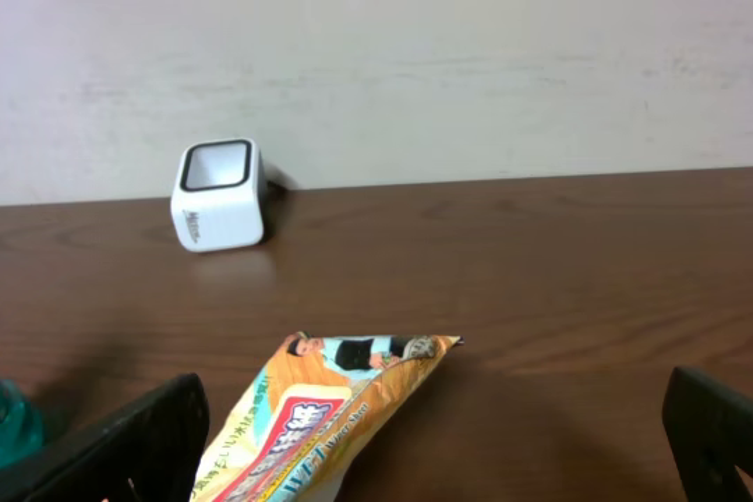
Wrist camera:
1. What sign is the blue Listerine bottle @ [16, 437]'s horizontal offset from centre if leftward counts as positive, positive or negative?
positive
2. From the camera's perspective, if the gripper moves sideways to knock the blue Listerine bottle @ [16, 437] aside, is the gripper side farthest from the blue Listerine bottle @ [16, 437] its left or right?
right
